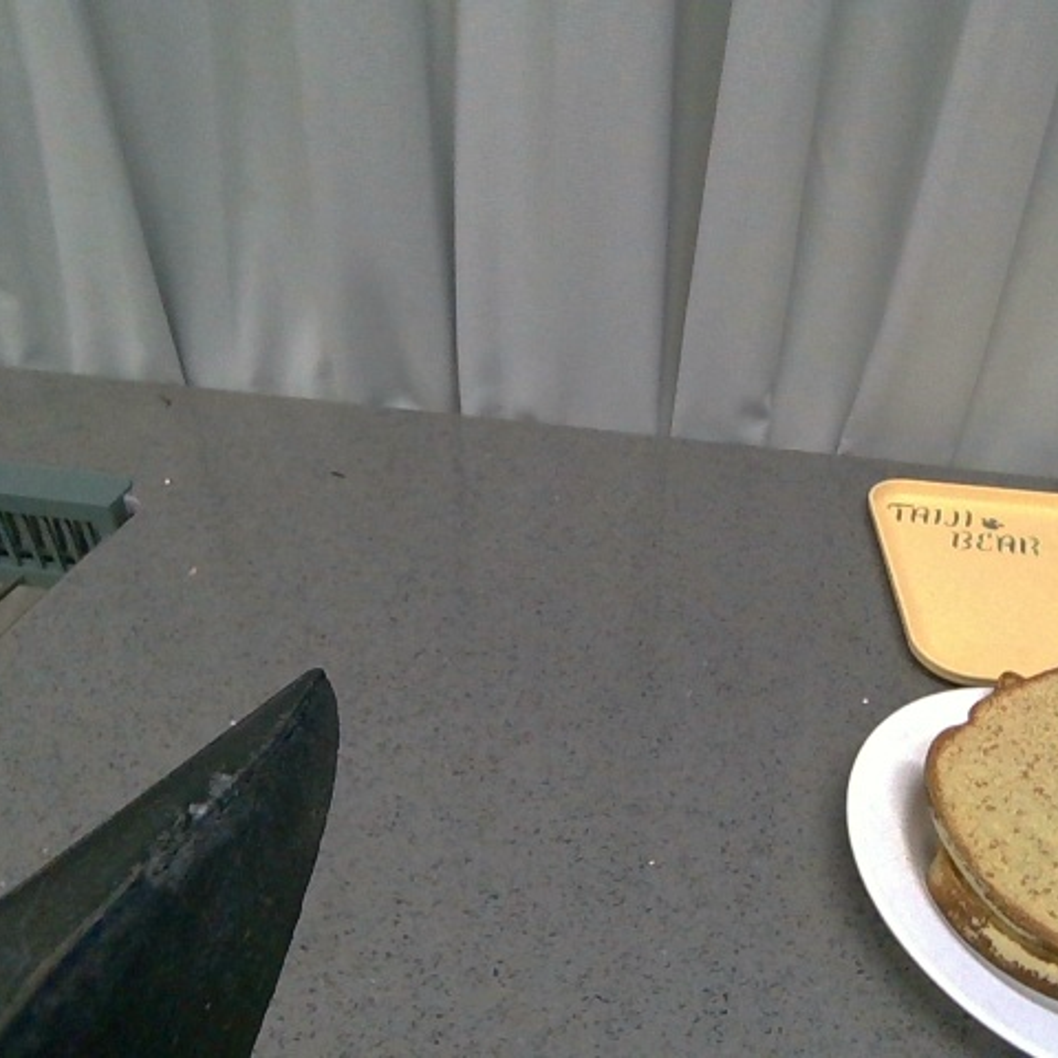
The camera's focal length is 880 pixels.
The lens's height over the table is 0.34m.
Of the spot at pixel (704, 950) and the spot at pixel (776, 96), the spot at pixel (704, 950) is lower.
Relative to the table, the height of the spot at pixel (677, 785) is 0.00m.
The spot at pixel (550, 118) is 0.25m above the table.
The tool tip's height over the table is 0.27m.
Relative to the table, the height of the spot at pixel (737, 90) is 0.27m.
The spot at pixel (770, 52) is 0.30m above the table.
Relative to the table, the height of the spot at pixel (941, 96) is 0.28m.
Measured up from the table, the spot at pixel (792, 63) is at 0.29m.
